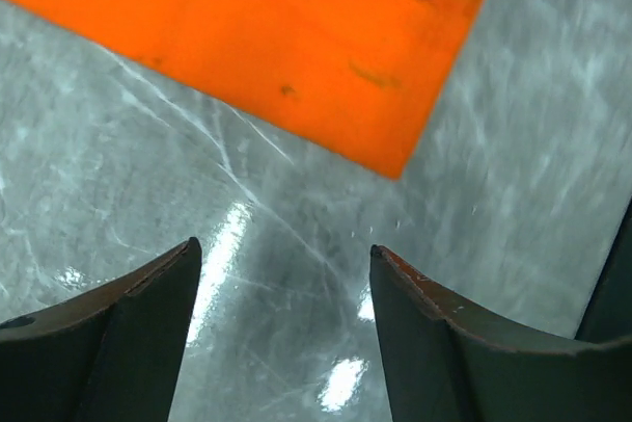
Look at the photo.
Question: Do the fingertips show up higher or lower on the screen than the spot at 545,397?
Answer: higher

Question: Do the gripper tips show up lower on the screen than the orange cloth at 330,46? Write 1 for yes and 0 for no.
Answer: 1

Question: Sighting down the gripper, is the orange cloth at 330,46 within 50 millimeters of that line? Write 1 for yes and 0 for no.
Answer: 1

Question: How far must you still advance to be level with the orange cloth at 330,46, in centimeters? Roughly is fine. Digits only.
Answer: 14

